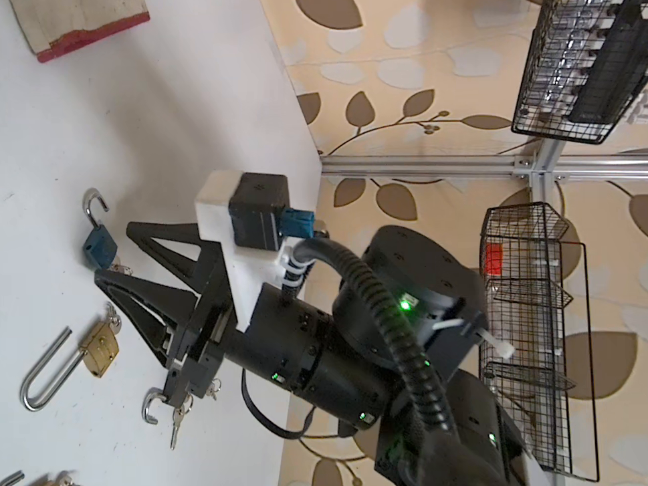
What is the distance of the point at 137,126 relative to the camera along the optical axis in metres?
0.350

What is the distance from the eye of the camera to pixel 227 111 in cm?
52.4

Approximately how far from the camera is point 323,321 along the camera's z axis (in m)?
0.309

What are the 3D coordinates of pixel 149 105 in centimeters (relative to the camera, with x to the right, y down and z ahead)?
(-15.2, -11.3, 36.4)

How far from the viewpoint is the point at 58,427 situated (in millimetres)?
287

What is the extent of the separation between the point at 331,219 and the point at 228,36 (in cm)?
57.9

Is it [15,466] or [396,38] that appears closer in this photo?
[15,466]

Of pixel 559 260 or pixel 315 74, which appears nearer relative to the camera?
pixel 315 74

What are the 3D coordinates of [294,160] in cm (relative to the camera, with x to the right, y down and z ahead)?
(-5.7, -13.9, 81.0)

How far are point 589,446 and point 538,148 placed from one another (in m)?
0.461

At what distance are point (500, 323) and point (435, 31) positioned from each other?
17.50 inches

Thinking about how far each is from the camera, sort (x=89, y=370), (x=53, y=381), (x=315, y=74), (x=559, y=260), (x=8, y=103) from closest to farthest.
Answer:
(x=8, y=103) → (x=53, y=381) → (x=89, y=370) → (x=315, y=74) → (x=559, y=260)

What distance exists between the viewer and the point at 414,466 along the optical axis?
28.8 centimetres

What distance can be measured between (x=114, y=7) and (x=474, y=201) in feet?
2.784

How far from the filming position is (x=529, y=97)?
56.6 centimetres

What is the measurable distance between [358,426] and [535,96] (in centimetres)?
41.8

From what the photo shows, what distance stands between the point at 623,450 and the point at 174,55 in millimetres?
858

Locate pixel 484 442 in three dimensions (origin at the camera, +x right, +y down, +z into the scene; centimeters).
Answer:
(8.8, 10.8, 31.0)

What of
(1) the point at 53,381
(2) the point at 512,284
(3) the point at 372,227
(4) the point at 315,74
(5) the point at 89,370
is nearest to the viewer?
(1) the point at 53,381

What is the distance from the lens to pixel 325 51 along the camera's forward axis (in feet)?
2.445

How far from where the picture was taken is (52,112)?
0.839 feet

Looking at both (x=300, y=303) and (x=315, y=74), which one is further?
(x=315, y=74)

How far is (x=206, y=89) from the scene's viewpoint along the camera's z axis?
0.468 m
